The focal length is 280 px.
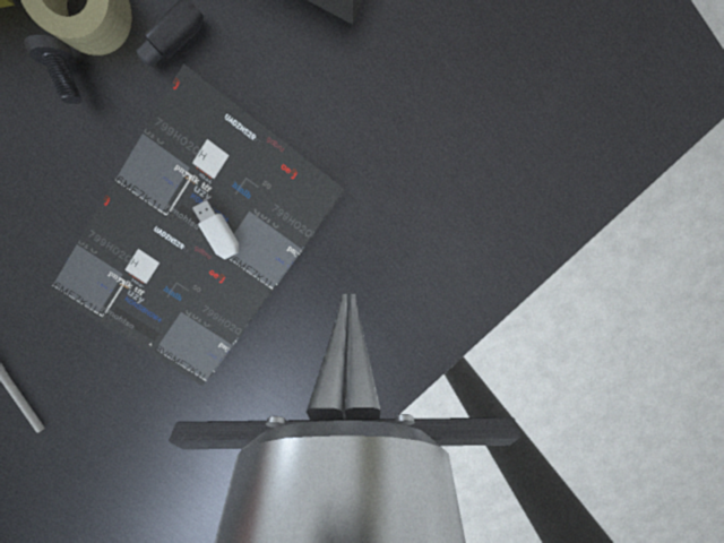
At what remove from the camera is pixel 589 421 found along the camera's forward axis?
4.224ft

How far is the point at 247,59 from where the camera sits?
20.6 cm

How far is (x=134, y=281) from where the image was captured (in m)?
0.218

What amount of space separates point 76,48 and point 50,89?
0.038m

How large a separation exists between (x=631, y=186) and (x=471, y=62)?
0.166 meters

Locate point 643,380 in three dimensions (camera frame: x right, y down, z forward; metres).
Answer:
(1.263, 0.491, 1.257)

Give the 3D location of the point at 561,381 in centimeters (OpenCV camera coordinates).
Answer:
(89.0, 49.2, 124.7)

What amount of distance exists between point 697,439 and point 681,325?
603 mm

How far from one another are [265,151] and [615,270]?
1.481 m

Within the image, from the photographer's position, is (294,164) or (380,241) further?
(380,241)

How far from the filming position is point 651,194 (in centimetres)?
110.9

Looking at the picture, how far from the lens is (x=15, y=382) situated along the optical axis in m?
0.246

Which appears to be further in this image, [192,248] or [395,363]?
[395,363]

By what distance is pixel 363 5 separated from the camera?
20.2 cm

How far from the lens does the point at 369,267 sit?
0.236 m

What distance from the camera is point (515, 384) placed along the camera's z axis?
1.243 metres
